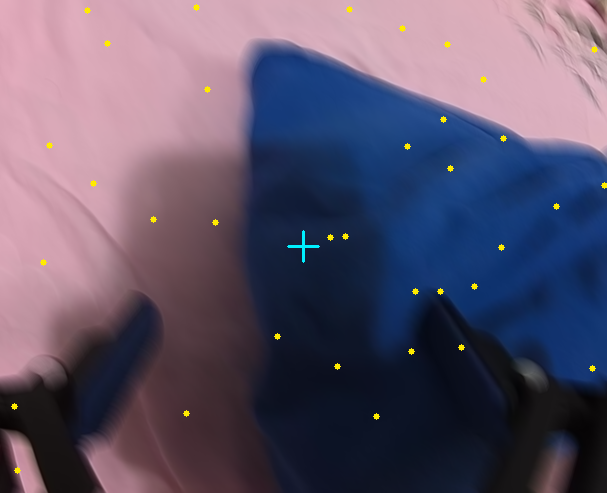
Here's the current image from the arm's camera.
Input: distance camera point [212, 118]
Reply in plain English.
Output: The distance between the lens and point [212, 118] is 166 millimeters.
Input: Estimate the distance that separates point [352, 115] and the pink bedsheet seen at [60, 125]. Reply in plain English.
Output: distance from point [352, 115] to the pink bedsheet seen at [60, 125] is roughly 147 millimeters
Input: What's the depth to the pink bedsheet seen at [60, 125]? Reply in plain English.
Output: The pink bedsheet seen at [60, 125] sits 143 millimeters from the camera.
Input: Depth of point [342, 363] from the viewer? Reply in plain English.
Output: The z-distance from the camera to point [342, 363] is 101 millimeters.
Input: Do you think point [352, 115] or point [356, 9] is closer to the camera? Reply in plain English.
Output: Measured from the camera, the closer of point [352, 115] and point [356, 9] is point [352, 115].
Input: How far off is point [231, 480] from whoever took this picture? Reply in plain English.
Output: Measured from the camera, point [231, 480] is 122 millimeters away.
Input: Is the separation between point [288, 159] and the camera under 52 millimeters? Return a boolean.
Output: false
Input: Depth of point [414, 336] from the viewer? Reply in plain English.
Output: Seen from the camera, point [414, 336] lies at a depth of 101 millimeters.
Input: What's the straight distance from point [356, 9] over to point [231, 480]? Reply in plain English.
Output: The segment joining point [356, 9] and point [231, 480] has a length of 295 millimeters.
